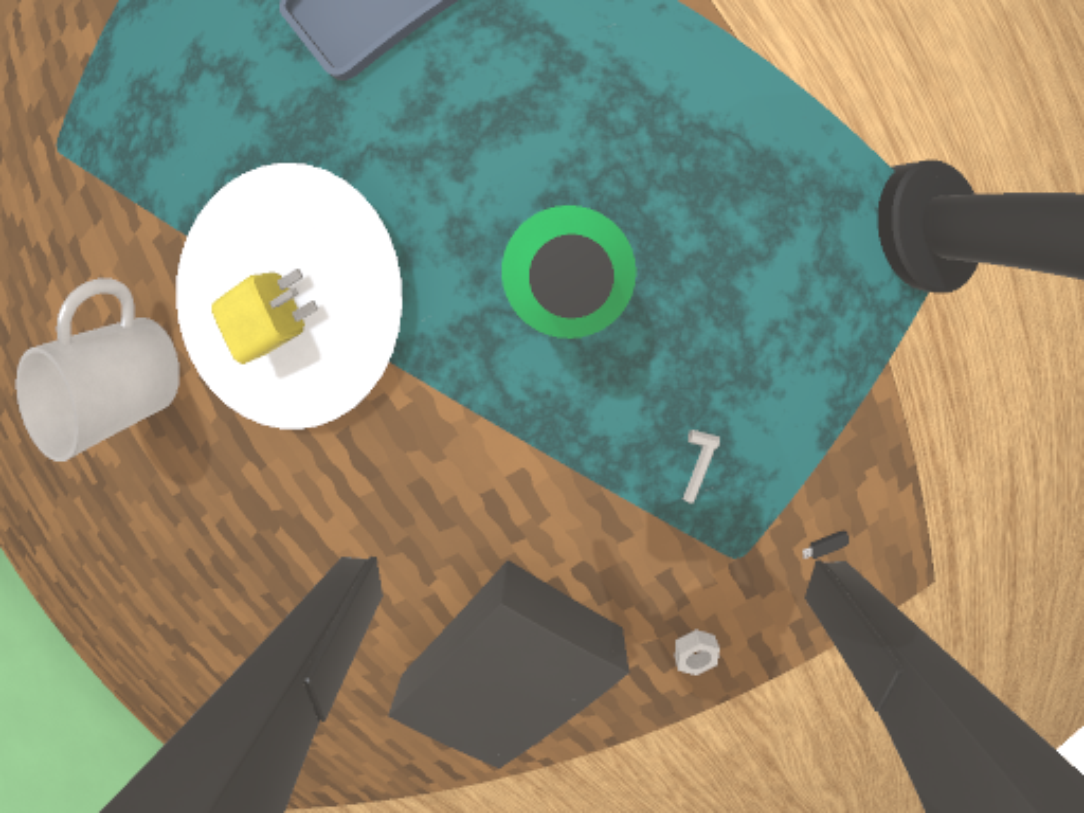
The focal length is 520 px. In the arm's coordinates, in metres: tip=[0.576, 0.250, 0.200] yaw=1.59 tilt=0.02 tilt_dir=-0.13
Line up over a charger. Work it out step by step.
Charger: pixel (261, 314)
Going straight down, the gripper lands at: (571, 351)
Offset right in the picture ~ -0.173 m
Offset up in the picture ~ 0.029 m
Picture right, in the arm's axes = (cos(yaw), sin(yaw)) = (cos(1.59), sin(1.59)) = (-0.019, 1.000)
Picture up, in the arm's axes = (-sin(yaw), cos(yaw)) = (-1.000, -0.019)
Move = offset right * picture right + offset up * picture up = -0.173 * (-0.019, 1.000) + 0.029 * (-1.000, -0.019) = (-0.026, -0.174) m
Target = tip + move = (0.576, 0.250) + (-0.026, -0.174) = (0.550, 0.076) m
Distance to move = sqrt((-0.026)**2 + (-0.174)**2) = 0.176 m
Already lined up (within 0.02 m)? 0.176 >= 0.02, so no
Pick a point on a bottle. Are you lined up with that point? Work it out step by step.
Bottle: pixel (568, 272)
Going straight down, the gripper lands at: (571, 351)
Offset right in the picture ~ -0.006 m
Offset up in the picture ~ 0.052 m
Picture right, in the arm's axes = (cos(yaw), sin(yaw)) = (cos(1.59), sin(1.59)) = (-0.019, 1.000)
Picture up, in the arm's axes = (-sin(yaw), cos(yaw)) = (-1.000, -0.019)
Move = offset right * picture right + offset up * picture up = -0.006 * (-0.019, 1.000) + 0.052 * (-1.000, -0.019) = (-0.052, -0.007) m
Target = tip + move = (0.576, 0.250) + (-0.052, -0.007) = (0.524, 0.243) m
Distance to move = sqrt((-0.052)**2 + (-0.007)**2) = 0.052 m
Lined up (within 0.02 m)? 0.052 >= 0.02, so no
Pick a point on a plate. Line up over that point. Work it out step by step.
Plate: pixel (335, 276)
Going straight down, the gripper lands at: (571, 351)
Offset right in the picture ~ -0.143 m
Offset up in the picture ~ 0.046 m
Picture right, in the arm's axes = (cos(yaw), sin(yaw)) = (cos(1.59), sin(1.59)) = (-0.019, 1.000)
Picture up, in the arm's axes = (-sin(yaw), cos(yaw)) = (-1.000, -0.019)
Move = offset right * picture right + offset up * picture up = -0.143 * (-0.019, 1.000) + 0.046 * (-1.000, -0.019) = (-0.043, -0.144) m
Target = tip + move = (0.576, 0.250) + (-0.043, -0.144) = (0.533, 0.106) m
Distance to move = sqrt((-0.043)**2 + (-0.144)**2) = 0.150 m
Already lined up (within 0.02 m)? 0.150 >= 0.02, so no
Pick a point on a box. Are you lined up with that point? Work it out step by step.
Box: pixel (511, 670)
Going straight down, the gripper lands at: (571, 351)
Offset right in the picture ~ -0.032 m
Offset up in the picture ~ -0.206 m
Picture right, in the arm's axes = (cos(yaw), sin(yaw)) = (cos(1.59), sin(1.59)) = (-0.019, 1.000)
Picture up, in the arm's axes = (-sin(yaw), cos(yaw)) = (-1.000, -0.019)
Move = offset right * picture right + offset up * picture up = -0.032 * (-0.019, 1.000) + (-0.206) * (-1.000, -0.019) = (0.207, -0.028) m
Target = tip + move = (0.576, 0.250) + (0.207, -0.028) = (0.783, 0.222) m
Distance to move = sqrt(0.207**2 + (-0.028)**2) = 0.209 m
Lined up (within 0.02 m)? 0.209 >= 0.02, so no
